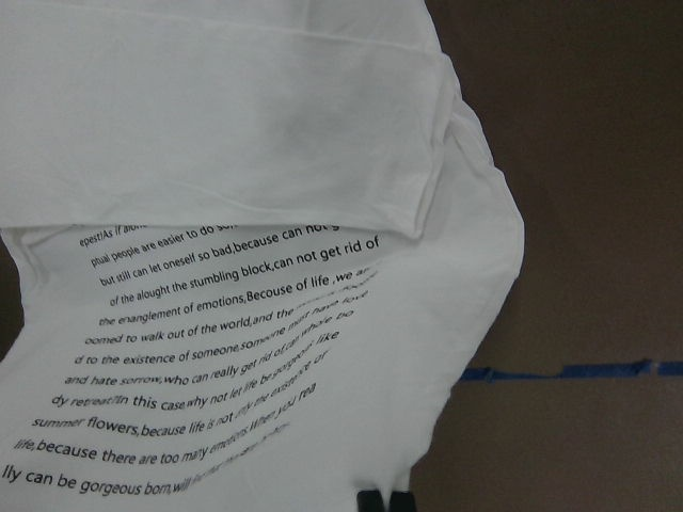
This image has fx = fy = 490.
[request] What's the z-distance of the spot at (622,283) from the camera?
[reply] Roughly 332 mm.
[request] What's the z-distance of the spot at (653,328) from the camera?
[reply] Roughly 331 mm.
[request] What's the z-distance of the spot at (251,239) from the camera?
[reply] Roughly 313 mm.
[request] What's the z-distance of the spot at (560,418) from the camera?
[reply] Roughly 369 mm.
